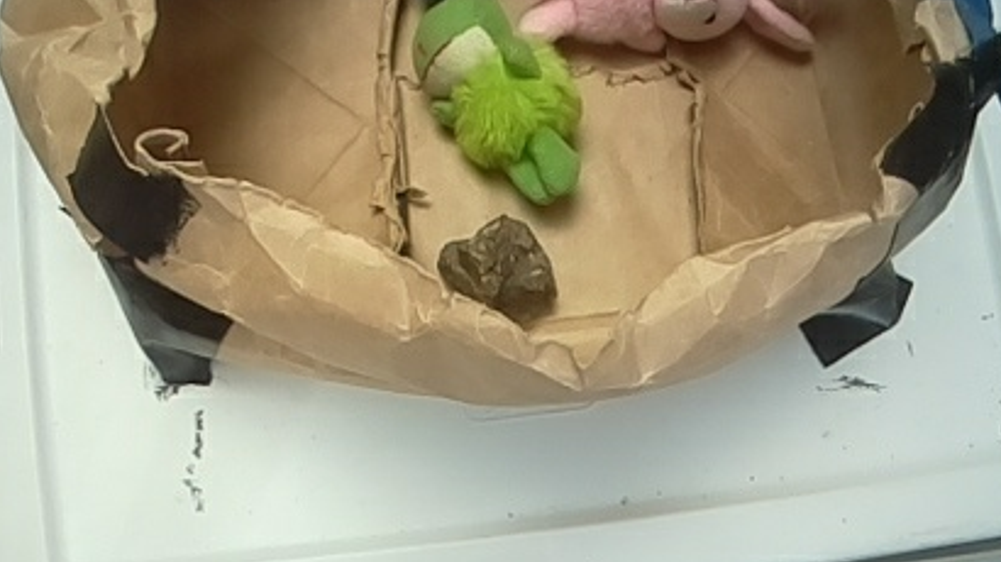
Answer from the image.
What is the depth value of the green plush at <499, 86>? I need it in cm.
The green plush at <499, 86> lies at roughly 25.7 cm from the camera.
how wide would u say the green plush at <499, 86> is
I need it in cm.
The real width of the green plush at <499, 86> is roughly 4.3 cm.
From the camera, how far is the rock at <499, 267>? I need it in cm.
The rock at <499, 267> lies at roughly 26.4 cm from the camera.
